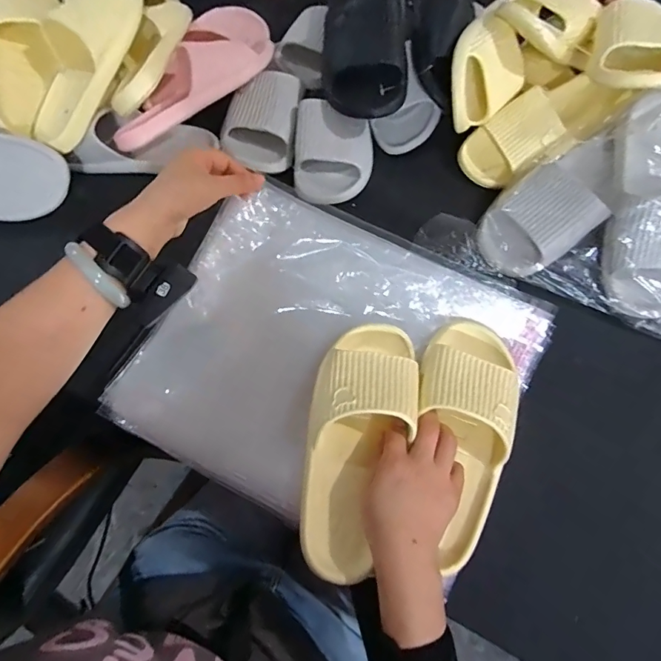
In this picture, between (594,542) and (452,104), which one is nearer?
(452,104)

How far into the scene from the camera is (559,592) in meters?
1.076

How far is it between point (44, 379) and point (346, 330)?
28.5 centimetres

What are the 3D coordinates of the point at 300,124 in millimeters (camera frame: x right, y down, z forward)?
(-42, -289, 603)

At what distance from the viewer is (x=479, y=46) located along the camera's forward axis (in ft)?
1.748

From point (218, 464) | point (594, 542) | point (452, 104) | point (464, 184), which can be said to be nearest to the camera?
point (218, 464)

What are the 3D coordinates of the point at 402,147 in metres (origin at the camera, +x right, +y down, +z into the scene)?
(0.106, -0.269, 0.631)

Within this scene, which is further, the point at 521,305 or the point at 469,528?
the point at 521,305

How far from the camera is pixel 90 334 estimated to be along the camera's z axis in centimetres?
38.1

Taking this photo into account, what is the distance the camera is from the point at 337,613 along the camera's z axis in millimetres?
539

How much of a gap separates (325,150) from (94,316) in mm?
381

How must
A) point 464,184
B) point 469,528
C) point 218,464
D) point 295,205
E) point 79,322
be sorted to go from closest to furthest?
point 79,322
point 469,528
point 218,464
point 295,205
point 464,184

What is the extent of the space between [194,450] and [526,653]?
1073 millimetres

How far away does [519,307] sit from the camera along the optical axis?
47.3cm

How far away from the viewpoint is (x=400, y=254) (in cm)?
49.6

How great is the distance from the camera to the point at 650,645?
84.3 cm

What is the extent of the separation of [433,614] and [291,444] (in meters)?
0.194

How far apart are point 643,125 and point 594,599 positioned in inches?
40.64

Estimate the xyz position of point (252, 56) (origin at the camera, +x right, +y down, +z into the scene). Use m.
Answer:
(-0.108, -0.377, 0.590)

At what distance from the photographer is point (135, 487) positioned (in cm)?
115.6

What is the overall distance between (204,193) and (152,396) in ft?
0.723

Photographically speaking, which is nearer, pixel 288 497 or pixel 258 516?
pixel 288 497

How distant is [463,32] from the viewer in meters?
0.541
